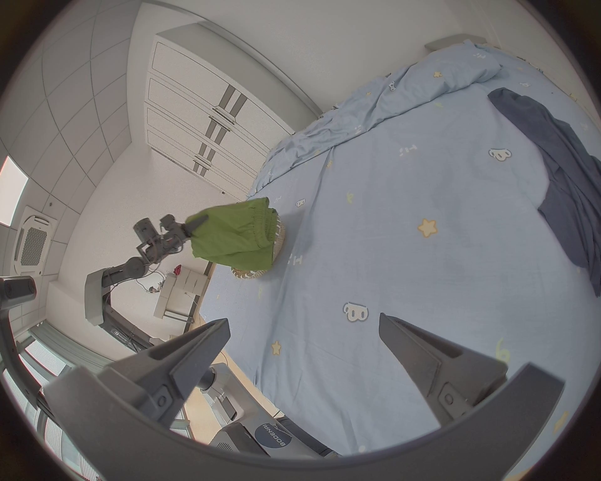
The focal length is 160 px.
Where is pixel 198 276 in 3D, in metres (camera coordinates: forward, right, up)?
(2.878, -2.009, -0.714)

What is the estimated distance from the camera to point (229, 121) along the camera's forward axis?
46.01 inches

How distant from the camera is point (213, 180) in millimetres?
2074

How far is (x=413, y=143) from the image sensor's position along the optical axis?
334 mm

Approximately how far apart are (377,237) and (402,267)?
8.4cm

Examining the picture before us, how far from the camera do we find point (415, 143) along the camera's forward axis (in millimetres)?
329

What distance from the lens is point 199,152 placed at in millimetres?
1596

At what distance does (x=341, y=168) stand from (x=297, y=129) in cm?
96.7

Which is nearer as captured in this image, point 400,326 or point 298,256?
point 400,326

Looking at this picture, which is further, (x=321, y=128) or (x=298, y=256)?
(x=321, y=128)

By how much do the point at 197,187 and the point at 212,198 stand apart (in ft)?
1.127

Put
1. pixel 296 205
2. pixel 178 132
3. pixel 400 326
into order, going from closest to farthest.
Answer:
1. pixel 400 326
2. pixel 296 205
3. pixel 178 132

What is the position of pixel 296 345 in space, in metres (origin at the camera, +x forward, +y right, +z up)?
(0.326, -0.006, -0.234)

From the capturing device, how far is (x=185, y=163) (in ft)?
5.971

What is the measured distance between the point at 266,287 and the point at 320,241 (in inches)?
9.42

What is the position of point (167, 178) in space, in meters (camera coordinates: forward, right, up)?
(2.420, -2.497, 1.184)

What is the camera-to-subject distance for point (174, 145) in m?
1.515

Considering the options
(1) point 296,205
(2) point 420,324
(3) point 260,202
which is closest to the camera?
(2) point 420,324

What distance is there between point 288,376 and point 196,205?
10.468 ft

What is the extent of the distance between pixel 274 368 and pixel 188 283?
10.556 feet

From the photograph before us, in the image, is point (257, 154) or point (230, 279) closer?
point (230, 279)

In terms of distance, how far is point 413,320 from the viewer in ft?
0.654

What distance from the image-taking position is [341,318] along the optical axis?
28.8 cm
